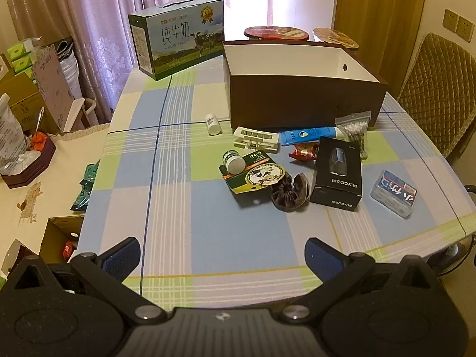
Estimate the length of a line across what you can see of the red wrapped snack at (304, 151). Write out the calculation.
True size: about 4.8 cm
Endpoints: (289, 153), (316, 151)
Apparent size = sqrt((316 - 289)^2 + (153 - 151)^2) = 27 px
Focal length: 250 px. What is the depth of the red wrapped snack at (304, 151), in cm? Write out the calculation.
Distance = focal length * true size / apparent size = 250 * 4.8 / 27 = 44.4 cm
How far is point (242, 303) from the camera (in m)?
0.29
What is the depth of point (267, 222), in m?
0.36
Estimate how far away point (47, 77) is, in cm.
87.8
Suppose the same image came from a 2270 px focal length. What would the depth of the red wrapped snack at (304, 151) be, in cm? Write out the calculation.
Distance = focal length * true size / apparent size = 2270 * 4.8 / 27 = 403.6 cm
